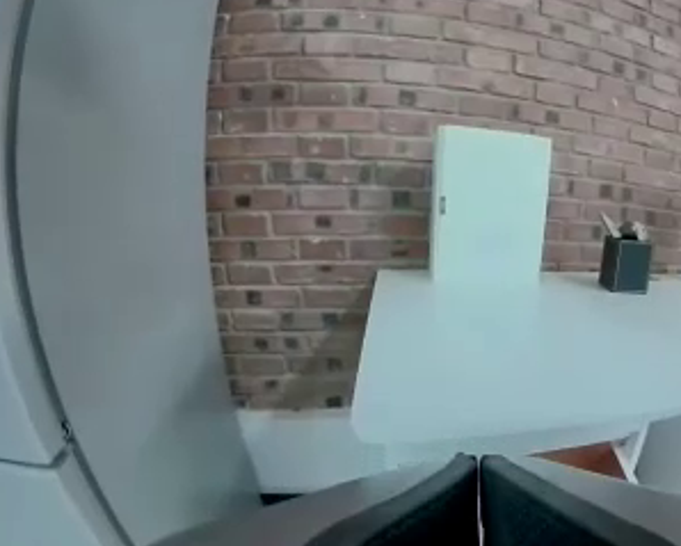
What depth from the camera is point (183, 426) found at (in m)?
0.73

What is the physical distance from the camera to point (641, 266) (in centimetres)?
58.8

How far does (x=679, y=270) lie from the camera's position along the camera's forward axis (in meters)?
0.80

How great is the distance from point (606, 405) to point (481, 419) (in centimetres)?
14.6

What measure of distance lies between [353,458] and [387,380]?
84.7 centimetres

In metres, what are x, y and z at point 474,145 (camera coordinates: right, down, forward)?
(0.268, -0.280, 0.674)

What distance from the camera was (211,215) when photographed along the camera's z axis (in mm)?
935

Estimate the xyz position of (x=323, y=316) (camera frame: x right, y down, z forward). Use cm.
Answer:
(-4.9, 11.8, 96.6)

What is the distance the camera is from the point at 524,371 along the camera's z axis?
0.35 m

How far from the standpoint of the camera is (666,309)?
49.3cm

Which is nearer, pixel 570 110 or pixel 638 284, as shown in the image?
pixel 638 284

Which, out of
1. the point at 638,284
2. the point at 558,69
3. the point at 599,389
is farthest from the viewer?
the point at 558,69

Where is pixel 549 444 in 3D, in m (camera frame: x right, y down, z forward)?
(0.204, 0.180, 0.281)

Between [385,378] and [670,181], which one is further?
[670,181]

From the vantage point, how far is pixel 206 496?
2.513ft

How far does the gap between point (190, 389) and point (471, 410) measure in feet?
2.29

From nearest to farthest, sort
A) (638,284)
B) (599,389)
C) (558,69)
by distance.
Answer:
(599,389) < (638,284) < (558,69)

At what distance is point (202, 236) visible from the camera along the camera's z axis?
0.91m

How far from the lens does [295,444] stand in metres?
1.07

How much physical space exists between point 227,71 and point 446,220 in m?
0.67

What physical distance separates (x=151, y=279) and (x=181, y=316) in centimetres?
14.5

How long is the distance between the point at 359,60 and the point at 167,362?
798mm

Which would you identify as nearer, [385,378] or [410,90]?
[385,378]
